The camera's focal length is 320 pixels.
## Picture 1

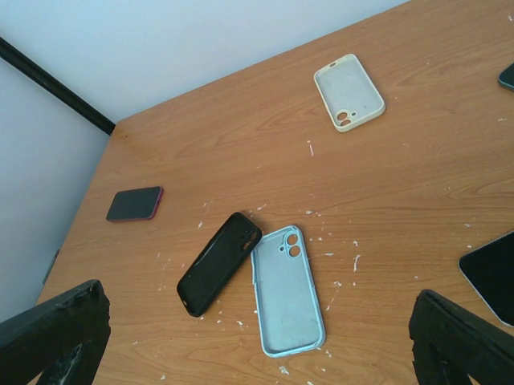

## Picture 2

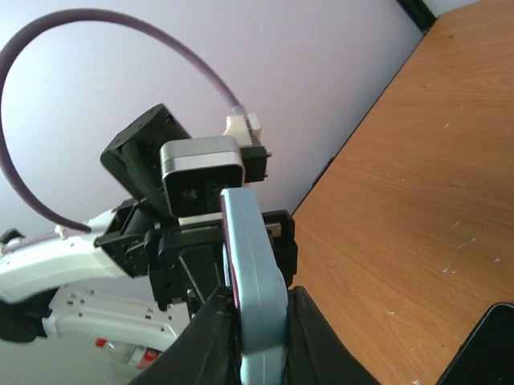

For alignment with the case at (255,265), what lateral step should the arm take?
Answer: 0.2 cm left
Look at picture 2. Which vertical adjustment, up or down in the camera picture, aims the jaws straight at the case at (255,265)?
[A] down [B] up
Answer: [B] up
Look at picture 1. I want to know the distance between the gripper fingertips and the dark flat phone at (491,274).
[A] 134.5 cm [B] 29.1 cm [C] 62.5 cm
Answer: [B] 29.1 cm
